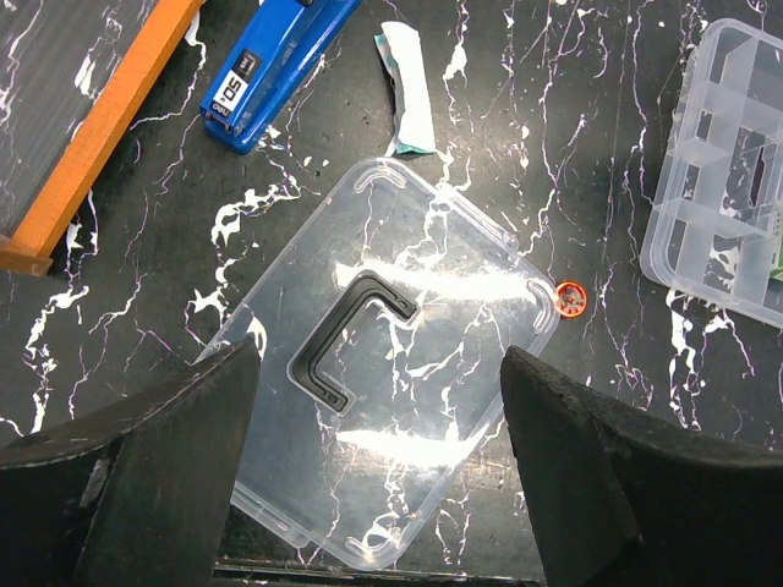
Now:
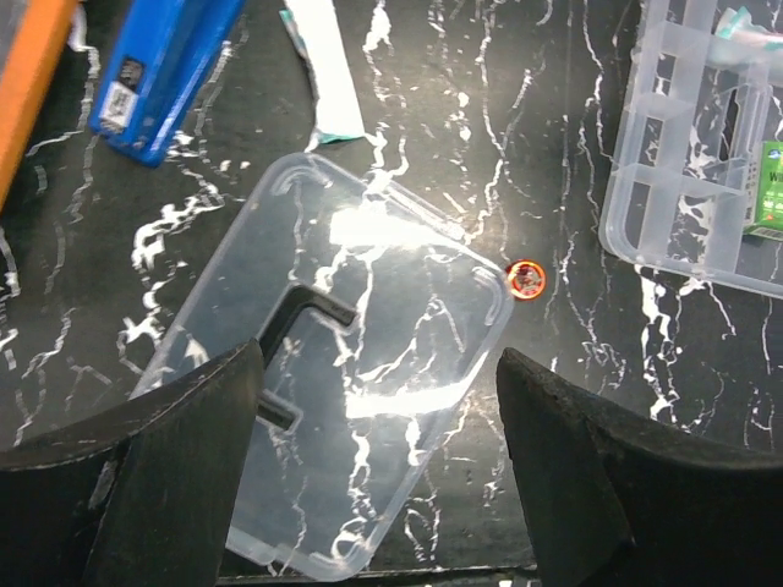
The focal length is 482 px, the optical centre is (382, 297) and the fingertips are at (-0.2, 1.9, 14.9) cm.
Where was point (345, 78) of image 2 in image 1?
[425, 99]
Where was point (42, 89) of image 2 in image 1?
[159, 71]
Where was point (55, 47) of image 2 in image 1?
[176, 38]
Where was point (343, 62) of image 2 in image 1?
[424, 85]
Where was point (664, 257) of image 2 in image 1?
[698, 283]
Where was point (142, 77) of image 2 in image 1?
[255, 70]
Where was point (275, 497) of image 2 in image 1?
[315, 482]
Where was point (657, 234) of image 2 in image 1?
[691, 268]
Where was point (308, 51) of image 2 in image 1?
[399, 70]
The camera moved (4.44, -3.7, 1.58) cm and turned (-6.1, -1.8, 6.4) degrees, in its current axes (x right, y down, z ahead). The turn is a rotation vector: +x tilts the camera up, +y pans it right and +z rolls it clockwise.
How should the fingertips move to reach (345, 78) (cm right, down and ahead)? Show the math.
In image 1: (425, 99)
Lens distortion: small
Corrected for the turn = (425, 99) rotated by (6.1, 1.8, -6.4) degrees = (416, 31)
Parallax in x = 416 - 345 = 71 px
Pixels from centre = 416 - 382 = 34 px
Depth = (focal length * move right - pixels from centre * move ahead) / parallax = (482 * 4.44 - 34 * 1.58) / 71 = (2140.08 - 53.72) / 71 = 2086.36 / 71 = 29.4 cm
Right of the camera = (x - centre x) * depth / focal length = (345 - 382) * 29.4 / 482 = -2.3 cm
Down from the camera = (y - centre y) * depth / focal length = (78 - 297) * 29.4 / 482 = -13.4 cm
Offset = (right, down, depth) - fingertips = (-2.3, -13.4, 29.4) - (-0.2, 1.9, 14.9) = (-2.1, -15.3, 14.5) cm
Between the fingers? no
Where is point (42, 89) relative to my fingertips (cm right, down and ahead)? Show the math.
In image 1: (159, 71)
Lens distortion: small
Corrected for the turn = (159, 71) rotated by (6.1, 1.8, -6.4) degrees = (138, 36)
Parallax in x = 138 - 42 = 96 px
Pixels from centre = 138 - 382 = -244 px
Depth = (focal length * move right - pixels from centre * move ahead) / parallax = (482 * 4.44 - (-244) * 1.58) / 96 = (2140.08 - (-385.52)) / 96 = 2525.6 / 96 = 26.3 cm
Right of the camera ~ -18.9 cm
Down from the camera ~ -11.6 cm
Offset = (right, down, depth) - fingertips = (-18.9, -11.6, 26.3) - (-0.2, 1.9, 14.9) = (-18.7, -13.5, 11.4) cm
Between the fingers? no
